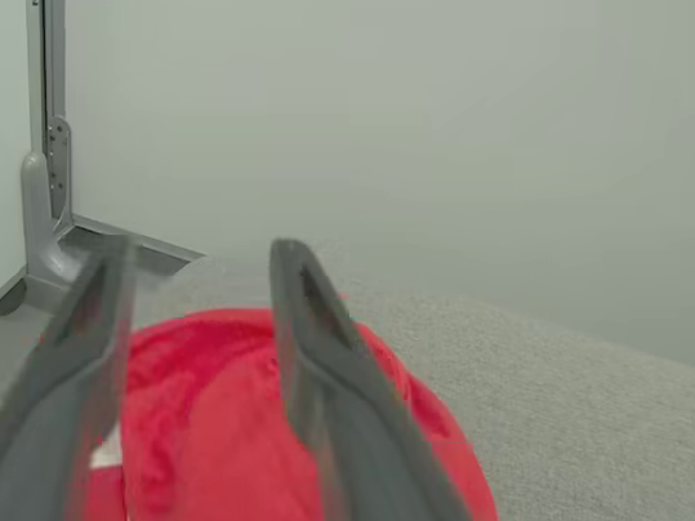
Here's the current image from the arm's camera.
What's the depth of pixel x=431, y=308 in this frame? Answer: 0.472 m
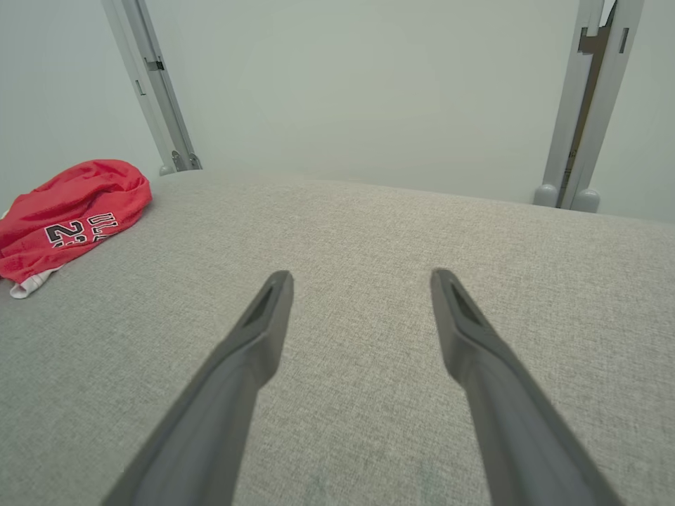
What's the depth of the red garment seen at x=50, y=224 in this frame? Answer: 0.365 m
